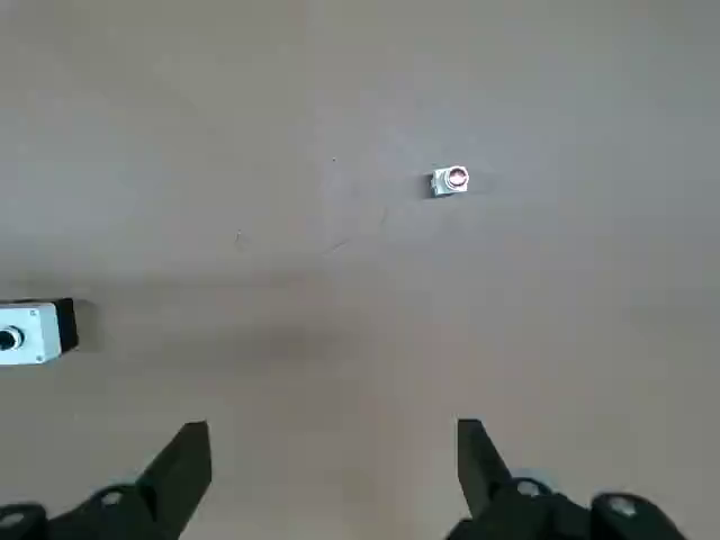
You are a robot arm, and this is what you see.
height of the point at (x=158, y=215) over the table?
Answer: 0 cm
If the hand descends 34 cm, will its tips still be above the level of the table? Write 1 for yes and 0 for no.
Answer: 1
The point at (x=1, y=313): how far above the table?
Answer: 10 cm
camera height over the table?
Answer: 59 cm
